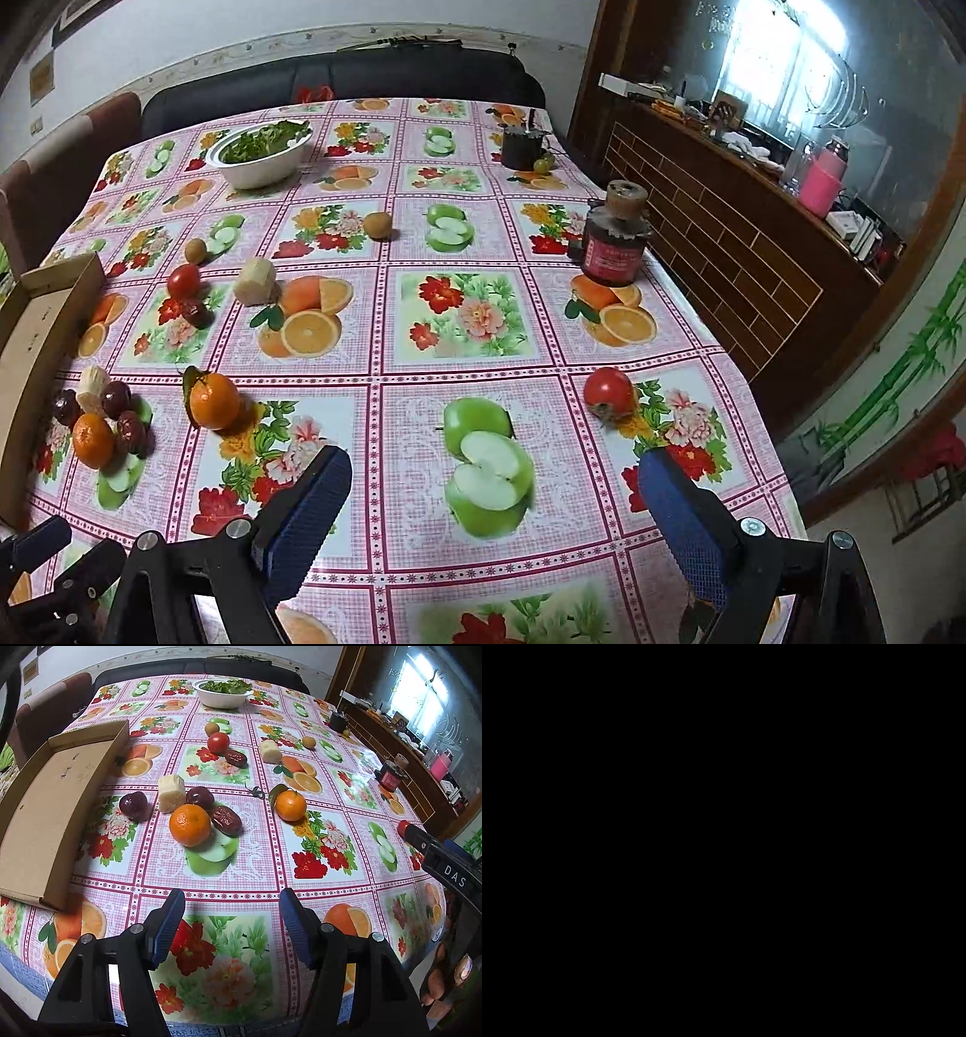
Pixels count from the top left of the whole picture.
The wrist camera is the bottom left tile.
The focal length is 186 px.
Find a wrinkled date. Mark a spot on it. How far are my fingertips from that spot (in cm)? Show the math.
Where the fingertips would meet: at (231, 891), depth ~ 13.1 cm
Wrinkled date: at (226, 825), depth ~ 16.9 cm
Forward = object depth - fingertip depth = 16.9 - 13.1 = 3.8 cm
Right of the fingertips ~ -0.5 cm
Down from the fingertips ~ -5.1 cm
Straight-line distance = sqrt(forward**2 + right**2 + down**2) = sqrt(3.8**2 + (-0.5)**2 + (-5.1)**2) = 6.4 cm
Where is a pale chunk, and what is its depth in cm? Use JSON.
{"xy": [171, 793], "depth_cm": 16.4}
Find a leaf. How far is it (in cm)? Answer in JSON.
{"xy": [274, 794], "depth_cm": 18.9}
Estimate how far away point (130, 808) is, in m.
0.157
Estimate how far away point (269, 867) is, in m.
0.166
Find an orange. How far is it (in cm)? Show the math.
Location: (190, 825)
Edge pixels: (175, 810), (205, 840)
Size in the image = sqrt((205 - 175)**2 + (840 - 810)**2) = 42 px
Real size ~ 3.6 cm
Depth = focal length * real size / size in the image = 186 * 3.6 / 42 = 15.9 cm
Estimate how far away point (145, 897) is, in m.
0.134
